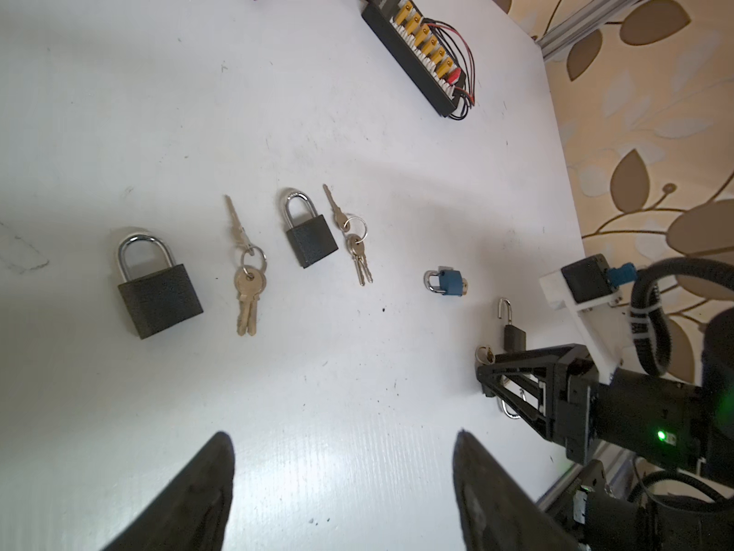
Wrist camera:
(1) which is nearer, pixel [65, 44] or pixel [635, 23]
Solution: pixel [65, 44]
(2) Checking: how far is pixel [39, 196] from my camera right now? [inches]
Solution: around 5.4 in
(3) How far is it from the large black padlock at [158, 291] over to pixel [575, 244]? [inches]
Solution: around 26.2 in
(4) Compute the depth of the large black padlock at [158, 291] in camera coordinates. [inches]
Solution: around 6.0 in
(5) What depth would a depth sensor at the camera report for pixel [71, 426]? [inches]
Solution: around 5.2 in
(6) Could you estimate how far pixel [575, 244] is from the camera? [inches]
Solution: around 23.5 in
